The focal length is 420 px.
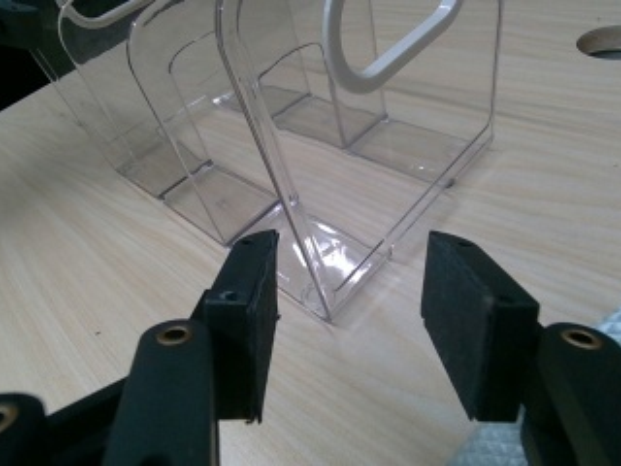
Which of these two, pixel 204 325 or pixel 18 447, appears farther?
pixel 204 325

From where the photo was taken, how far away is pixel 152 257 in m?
0.256

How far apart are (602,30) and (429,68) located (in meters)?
0.123

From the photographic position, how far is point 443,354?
3.49 inches

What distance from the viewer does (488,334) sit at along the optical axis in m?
0.071

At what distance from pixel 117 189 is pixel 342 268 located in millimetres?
201

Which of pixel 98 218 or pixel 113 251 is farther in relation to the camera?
pixel 98 218

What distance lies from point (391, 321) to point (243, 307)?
0.129m

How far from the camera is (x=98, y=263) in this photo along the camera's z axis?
26.6 centimetres

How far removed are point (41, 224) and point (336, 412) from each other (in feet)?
0.880

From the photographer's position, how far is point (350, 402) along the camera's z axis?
16.7 centimetres

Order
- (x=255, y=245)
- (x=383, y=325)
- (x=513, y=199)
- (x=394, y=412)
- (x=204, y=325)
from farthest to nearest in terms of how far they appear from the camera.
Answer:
(x=513, y=199), (x=383, y=325), (x=394, y=412), (x=255, y=245), (x=204, y=325)

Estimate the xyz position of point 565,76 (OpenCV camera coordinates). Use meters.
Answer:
(0.169, -0.103, 0.277)

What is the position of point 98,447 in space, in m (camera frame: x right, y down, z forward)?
(-0.030, 0.031, 0.060)

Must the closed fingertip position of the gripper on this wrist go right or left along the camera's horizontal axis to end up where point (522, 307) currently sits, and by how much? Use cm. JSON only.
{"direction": "right", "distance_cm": 2.6}

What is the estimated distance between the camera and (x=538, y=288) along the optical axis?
0.591 feet

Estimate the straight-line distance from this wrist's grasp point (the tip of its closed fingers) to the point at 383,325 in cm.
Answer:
8.5

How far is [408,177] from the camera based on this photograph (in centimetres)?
24.8

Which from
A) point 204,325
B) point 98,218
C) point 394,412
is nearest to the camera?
point 204,325

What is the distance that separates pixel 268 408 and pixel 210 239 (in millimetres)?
114

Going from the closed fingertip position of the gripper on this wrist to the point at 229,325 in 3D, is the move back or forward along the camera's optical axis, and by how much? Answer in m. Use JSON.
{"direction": "back", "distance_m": 0.041}

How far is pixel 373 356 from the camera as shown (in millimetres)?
178

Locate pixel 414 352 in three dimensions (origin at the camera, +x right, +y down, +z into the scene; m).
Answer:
(0.043, 0.049, 0.174)

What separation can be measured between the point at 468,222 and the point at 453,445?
0.356 ft

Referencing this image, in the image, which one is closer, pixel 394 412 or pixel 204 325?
pixel 204 325

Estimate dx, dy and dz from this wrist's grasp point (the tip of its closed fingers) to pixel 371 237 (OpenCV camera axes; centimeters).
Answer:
(2.4, -0.4, 11.1)

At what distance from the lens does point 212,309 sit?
0.071m
